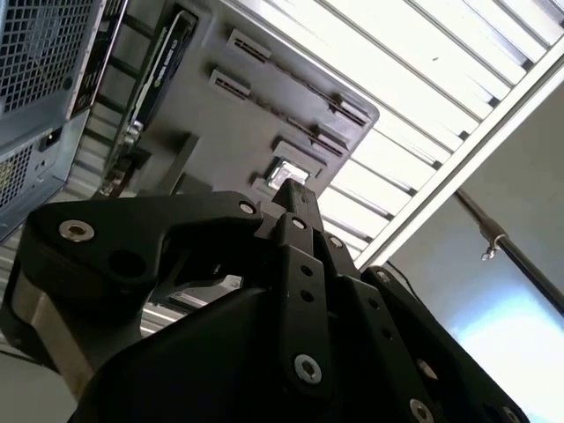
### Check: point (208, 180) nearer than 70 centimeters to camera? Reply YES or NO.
YES.

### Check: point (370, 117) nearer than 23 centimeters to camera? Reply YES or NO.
NO.

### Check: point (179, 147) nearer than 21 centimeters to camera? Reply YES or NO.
NO.

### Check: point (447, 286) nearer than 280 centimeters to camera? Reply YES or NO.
YES.

